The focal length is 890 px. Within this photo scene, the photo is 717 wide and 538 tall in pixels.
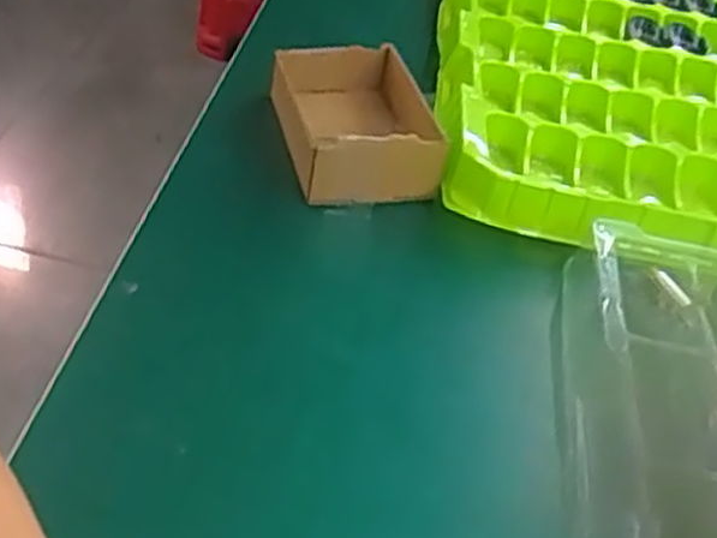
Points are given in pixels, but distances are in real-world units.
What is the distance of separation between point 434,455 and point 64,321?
113.1 cm

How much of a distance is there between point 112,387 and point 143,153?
1439mm

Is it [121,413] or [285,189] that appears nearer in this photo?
[121,413]

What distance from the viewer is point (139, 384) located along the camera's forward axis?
0.406 m

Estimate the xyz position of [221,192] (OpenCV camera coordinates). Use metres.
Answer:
(-0.080, -0.045, 0.516)

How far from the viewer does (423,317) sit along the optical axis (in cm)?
46.8

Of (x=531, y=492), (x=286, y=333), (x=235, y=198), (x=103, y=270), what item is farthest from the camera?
(x=103, y=270)

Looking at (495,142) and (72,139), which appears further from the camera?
(72,139)

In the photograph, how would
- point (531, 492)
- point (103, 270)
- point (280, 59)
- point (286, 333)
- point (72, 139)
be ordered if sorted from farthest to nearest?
1. point (72, 139)
2. point (103, 270)
3. point (280, 59)
4. point (286, 333)
5. point (531, 492)

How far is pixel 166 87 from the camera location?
196.6 centimetres

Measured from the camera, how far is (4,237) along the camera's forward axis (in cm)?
154.9

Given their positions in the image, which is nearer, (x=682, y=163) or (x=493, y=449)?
(x=493, y=449)

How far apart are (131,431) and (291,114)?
0.726 ft

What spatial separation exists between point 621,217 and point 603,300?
0.076m

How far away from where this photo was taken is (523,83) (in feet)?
1.975

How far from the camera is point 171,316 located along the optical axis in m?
0.437

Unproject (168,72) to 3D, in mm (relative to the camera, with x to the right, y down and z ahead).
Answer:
(-435, -450, 2012)

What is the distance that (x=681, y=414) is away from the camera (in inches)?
16.01

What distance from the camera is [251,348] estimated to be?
1.391ft

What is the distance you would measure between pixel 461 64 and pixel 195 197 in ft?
0.732

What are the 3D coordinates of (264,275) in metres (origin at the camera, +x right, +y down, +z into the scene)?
(-0.050, 0.003, 0.472)

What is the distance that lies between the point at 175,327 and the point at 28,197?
4.386ft

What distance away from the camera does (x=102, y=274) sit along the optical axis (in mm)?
1475
